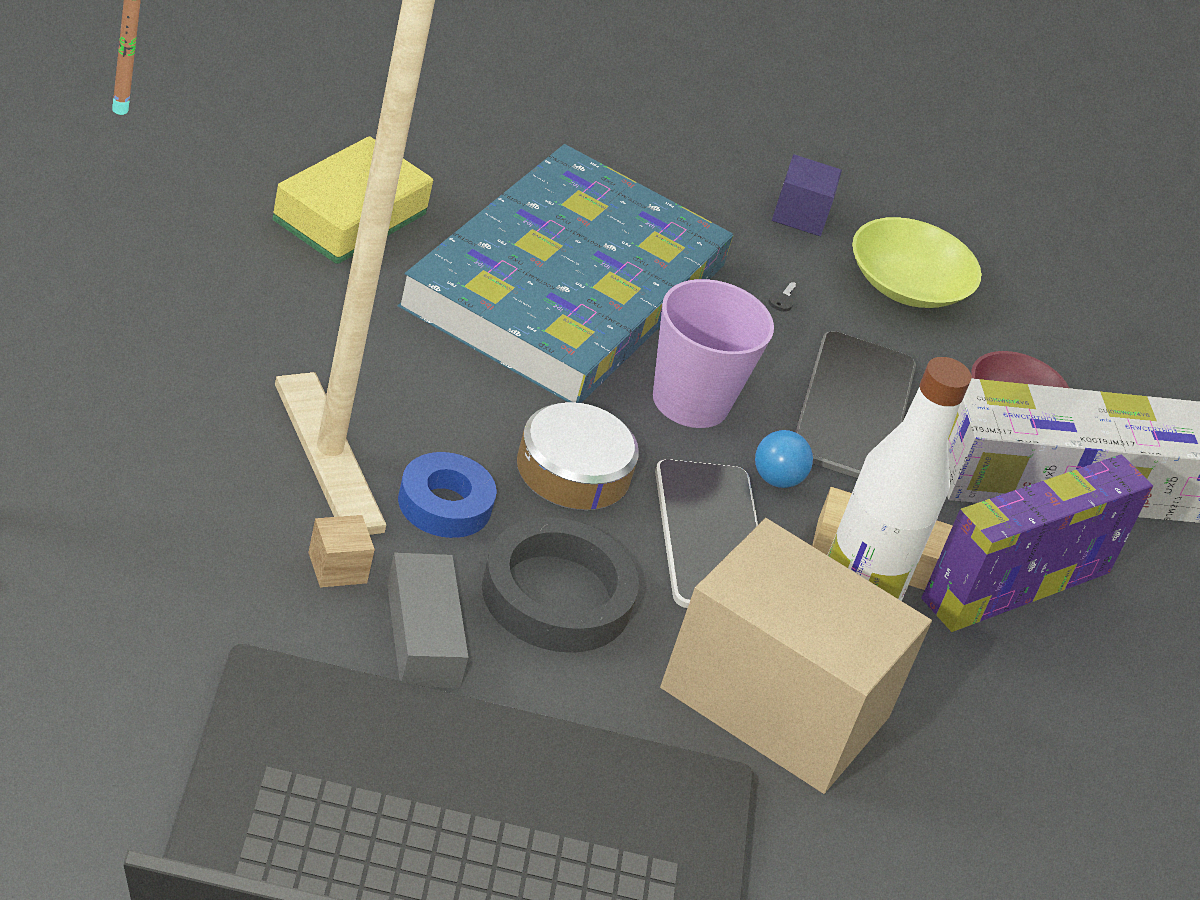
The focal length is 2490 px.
[INFO] the ball seen at (784, 459) depth (from camera): 6.0 ft
[INFO] more remote of point (547, 795) and point (38, 175): Point (38, 175)
[INFO] the phone seen at (853, 400) depth (from camera): 6.4 ft
